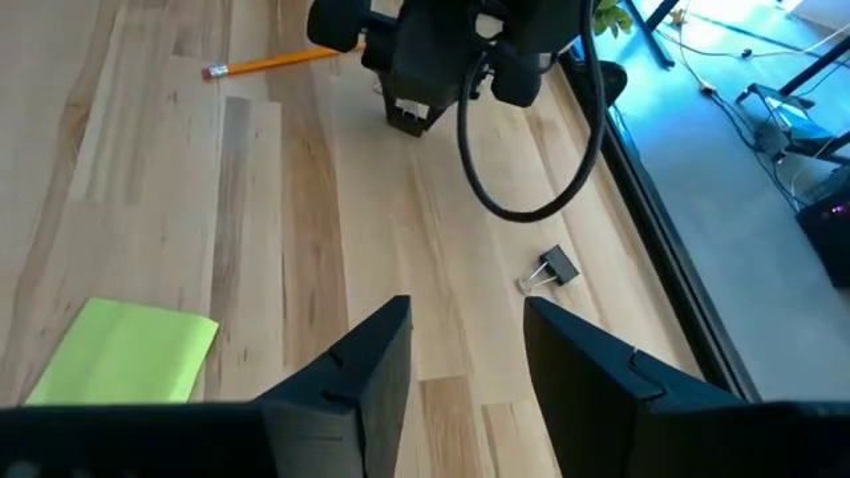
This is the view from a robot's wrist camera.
A mislabeled point sits on the black binder clip at column 555, row 264 although it was supposed to mark the orange pencil at column 222, row 71. Is the mistake an offset to the right or left? Format: JSON
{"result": "right"}

If I poke the black binder clip at column 555, row 264 on its left side, will it slide toward the centre of the photo? Format: JSON
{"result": "no"}

Would nudging the camera leftward bring the orange pencil at column 222, row 71 closer to the middle of the view? Format: JSON
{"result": "yes"}

With y measured upward from the image's bottom edge, is the y of the black binder clip at column 555, row 264 less than the y of the orange pencil at column 222, row 71? Format: JSON
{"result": "yes"}

